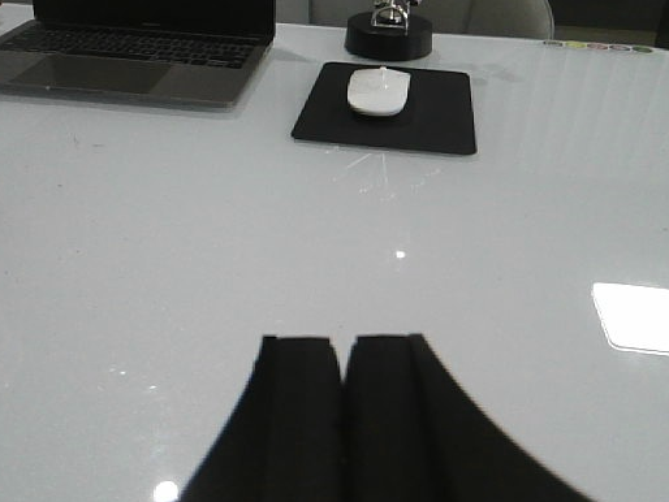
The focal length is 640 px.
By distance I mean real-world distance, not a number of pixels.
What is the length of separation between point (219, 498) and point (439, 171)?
47.3cm

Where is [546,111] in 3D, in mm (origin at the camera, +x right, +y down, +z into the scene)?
(213, -141, 640)

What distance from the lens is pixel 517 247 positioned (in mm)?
441

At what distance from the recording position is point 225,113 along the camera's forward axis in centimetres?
60.0

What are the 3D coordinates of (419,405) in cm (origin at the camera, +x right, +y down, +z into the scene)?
(1.3, 2.3, 9.6)

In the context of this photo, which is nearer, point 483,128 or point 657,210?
point 657,210

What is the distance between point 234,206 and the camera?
1.538 feet

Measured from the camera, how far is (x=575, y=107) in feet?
2.133

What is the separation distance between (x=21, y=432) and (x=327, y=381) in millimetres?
255

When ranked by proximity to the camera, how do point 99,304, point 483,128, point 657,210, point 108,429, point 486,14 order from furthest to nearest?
point 486,14
point 483,128
point 657,210
point 99,304
point 108,429

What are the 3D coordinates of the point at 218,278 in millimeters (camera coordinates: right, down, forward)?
(-72, 17, 399)

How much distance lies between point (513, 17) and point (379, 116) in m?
0.415

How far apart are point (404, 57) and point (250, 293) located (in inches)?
17.97

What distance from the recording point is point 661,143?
588 mm

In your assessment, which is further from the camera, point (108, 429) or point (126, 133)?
point (126, 133)

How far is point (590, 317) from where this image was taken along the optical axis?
1.262 ft

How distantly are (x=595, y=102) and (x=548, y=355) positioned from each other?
15.96 inches

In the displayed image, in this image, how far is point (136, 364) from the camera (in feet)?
1.114

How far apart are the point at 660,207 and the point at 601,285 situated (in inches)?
5.00

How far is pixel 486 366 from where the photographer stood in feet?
1.146

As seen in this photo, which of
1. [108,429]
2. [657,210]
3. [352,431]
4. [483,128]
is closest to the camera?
[352,431]

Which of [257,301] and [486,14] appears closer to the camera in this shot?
[257,301]

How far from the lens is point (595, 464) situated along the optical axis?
30.2cm
